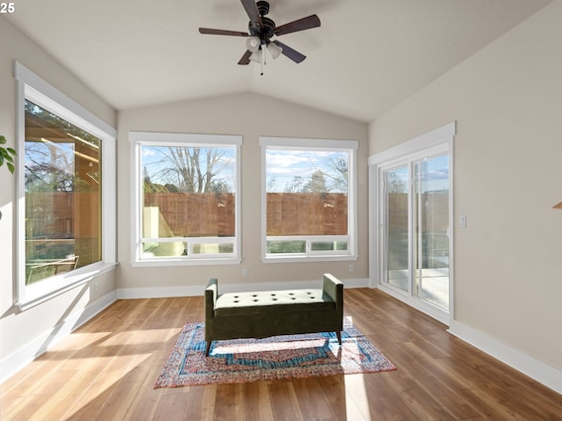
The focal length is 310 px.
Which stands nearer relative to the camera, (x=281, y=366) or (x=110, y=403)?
(x=110, y=403)

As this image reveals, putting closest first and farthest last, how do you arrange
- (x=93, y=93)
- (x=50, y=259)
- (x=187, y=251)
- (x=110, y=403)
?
1. (x=110, y=403)
2. (x=50, y=259)
3. (x=93, y=93)
4. (x=187, y=251)

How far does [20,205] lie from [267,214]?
310cm

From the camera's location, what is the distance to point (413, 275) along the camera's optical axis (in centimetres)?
423

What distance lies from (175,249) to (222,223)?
0.81 meters

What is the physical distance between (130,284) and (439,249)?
4.35 metres

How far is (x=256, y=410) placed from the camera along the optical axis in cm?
203

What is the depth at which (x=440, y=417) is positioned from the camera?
1.95 metres

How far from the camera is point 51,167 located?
10.8ft

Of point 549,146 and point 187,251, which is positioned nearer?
point 549,146

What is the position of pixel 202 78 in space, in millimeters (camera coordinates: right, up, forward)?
(-1048, 1764, 4139)

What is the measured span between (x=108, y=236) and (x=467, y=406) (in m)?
4.57

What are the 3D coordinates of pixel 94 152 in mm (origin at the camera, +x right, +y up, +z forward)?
(-2535, 788, 4241)

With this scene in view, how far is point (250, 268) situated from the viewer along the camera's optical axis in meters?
4.93

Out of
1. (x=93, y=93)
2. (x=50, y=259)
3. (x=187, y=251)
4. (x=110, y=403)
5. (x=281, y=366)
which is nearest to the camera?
(x=110, y=403)

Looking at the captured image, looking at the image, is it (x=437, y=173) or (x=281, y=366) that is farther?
(x=437, y=173)

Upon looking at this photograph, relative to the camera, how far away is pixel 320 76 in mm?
3974

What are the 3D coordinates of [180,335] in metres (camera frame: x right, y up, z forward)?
(-1.06, -1.32, 3.28)

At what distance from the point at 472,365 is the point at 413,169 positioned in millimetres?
2497

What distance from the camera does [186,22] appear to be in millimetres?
2909

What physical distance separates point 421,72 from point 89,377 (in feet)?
14.3

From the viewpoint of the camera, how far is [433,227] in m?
3.82

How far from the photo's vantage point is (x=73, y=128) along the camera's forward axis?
371 centimetres
